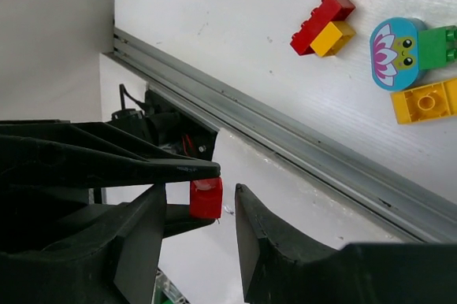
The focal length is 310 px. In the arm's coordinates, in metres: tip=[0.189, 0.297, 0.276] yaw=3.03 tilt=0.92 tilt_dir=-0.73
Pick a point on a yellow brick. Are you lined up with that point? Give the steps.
Yellow brick: at (336, 33)
Going straight down, the gripper lands at: (204, 188)
Gap right in the picture ≈ -0.056 m (as if seen from straight overhead; perspective puts the point's pixel right of the landing spot)
Gap up in the picture ≈ 0.066 m
Picture right, in the arm's axes = (cos(yaw), sin(yaw)) = (cos(3.03), sin(3.03)) = (-0.994, 0.111)
Picture up, in the arm's axes = (-sin(yaw), cos(yaw)) = (-0.111, -0.994)
Move = gap right × picture right + gap up × picture up = -0.056 × (-0.994, 0.111) + 0.066 × (-0.111, -0.994) = (0.048, -0.072) m
Goal = tip + move = (0.189, 0.297) + (0.048, -0.072) = (0.237, 0.225) m
Length of the move = √(0.048² + (-0.072)²) = 0.087 m
Lined up (within 0.02 m)? 0.087 ≥ 0.02, so no
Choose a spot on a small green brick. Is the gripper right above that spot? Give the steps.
Small green brick: at (436, 42)
Going straight down, the gripper lands at: (204, 188)
Gap right in the picture ≈ 0.028 m
Gap up in the picture ≈ 0.061 m
Picture right, in the arm's axes = (cos(yaw), sin(yaw)) = (cos(3.03), sin(3.03)) = (-0.994, 0.111)
Picture up, in the arm's axes = (-sin(yaw), cos(yaw)) = (-0.111, -0.994)
Move = gap right × picture right + gap up × picture up = 0.028 × (-0.994, 0.111) + 0.061 × (-0.111, -0.994) = (-0.035, -0.058) m
Goal = tip + move = (0.189, 0.297) + (-0.035, -0.058) = (0.154, 0.239) m
Length of the move = √((-0.035)² + (-0.058)²) = 0.068 m
Lined up (within 0.02 m)? 0.068 ≥ 0.02, so no
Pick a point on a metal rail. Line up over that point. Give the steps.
Metal rail: at (422, 216)
Going straight down, the gripper lands at: (204, 188)
Gap right in the picture ≈ 0.047 m
Gap up in the picture ≈ -0.117 m
Picture right, in the arm's axes = (cos(yaw), sin(yaw)) = (cos(3.03), sin(3.03)) = (-0.994, 0.111)
Picture up, in the arm's axes = (-sin(yaw), cos(yaw)) = (-0.111, -0.994)
Move = gap right × picture right + gap up × picture up = 0.047 × (-0.994, 0.111) + (-0.117) × (-0.111, -0.994) = (-0.034, 0.122) m
Goal = tip + move = (0.189, 0.297) + (-0.034, 0.122) = (0.155, 0.419) m
Length of the move = √((-0.034)² + 0.122²) = 0.127 m
Lined up to begin with (within 0.02 m)? 0.127 ≥ 0.02, so no
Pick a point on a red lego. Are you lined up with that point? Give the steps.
Red lego: at (335, 8)
Going straight down, the gripper lands at: (204, 188)
Gap right in the picture ≈ -0.061 m (as if seen from straight overhead; perspective puts the point's pixel right of the landing spot)
Gap up in the picture ≈ 0.089 m
Picture right, in the arm's axes = (cos(yaw), sin(yaw)) = (cos(3.03), sin(3.03)) = (-0.994, 0.111)
Picture up, in the arm's axes = (-sin(yaw), cos(yaw)) = (-0.111, -0.994)
Move = gap right × picture right + gap up × picture up = -0.061 × (-0.994, 0.111) + 0.089 × (-0.111, -0.994) = (0.051, -0.095) m
Goal = tip + move = (0.189, 0.297) + (0.051, -0.095) = (0.240, 0.202) m
Length of the move = √(0.051² + (-0.095)²) = 0.108 m
Lined up (within 0.02 m)? 0.108 ≥ 0.02, so no
